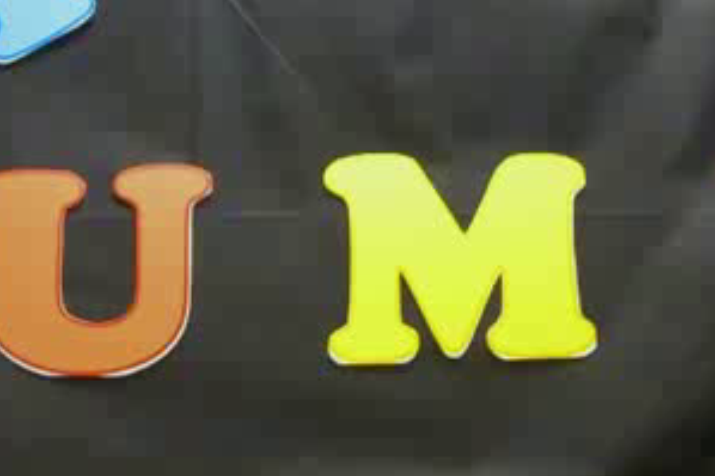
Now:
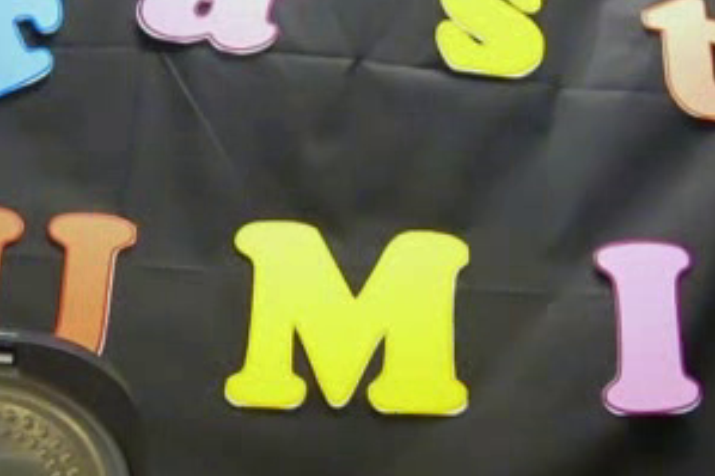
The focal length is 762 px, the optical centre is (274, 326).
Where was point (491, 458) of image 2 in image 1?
[627, 402]
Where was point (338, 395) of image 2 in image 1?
[454, 344]
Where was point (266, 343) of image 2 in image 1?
[370, 291]
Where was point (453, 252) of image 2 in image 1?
[567, 174]
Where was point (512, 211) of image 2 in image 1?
[627, 125]
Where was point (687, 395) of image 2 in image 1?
out of view
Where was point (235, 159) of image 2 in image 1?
[315, 88]
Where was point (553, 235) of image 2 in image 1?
[673, 149]
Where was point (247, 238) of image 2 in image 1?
[337, 175]
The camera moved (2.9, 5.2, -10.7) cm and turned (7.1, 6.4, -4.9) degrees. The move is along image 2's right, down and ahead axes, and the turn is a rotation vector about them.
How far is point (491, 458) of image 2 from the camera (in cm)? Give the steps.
In image 1: (627, 402)
Lens distortion: too large to triangulate
Depth by eye ≈ 104.5 cm
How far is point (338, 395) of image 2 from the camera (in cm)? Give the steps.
In image 1: (454, 344)
Lens distortion: too large to triangulate
Depth by eye ≈ 106.0 cm
